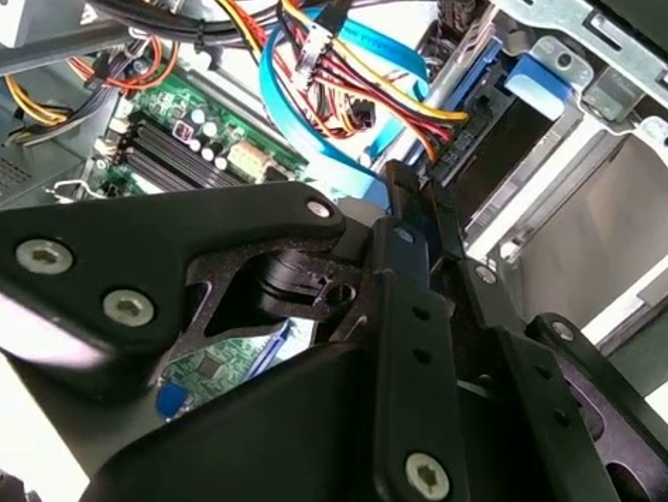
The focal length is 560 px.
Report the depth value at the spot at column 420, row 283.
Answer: 10.5 centimetres
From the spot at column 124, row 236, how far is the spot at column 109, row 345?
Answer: 2.1 centimetres
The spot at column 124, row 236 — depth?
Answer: 8.4 centimetres
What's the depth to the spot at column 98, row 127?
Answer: 37.3 centimetres
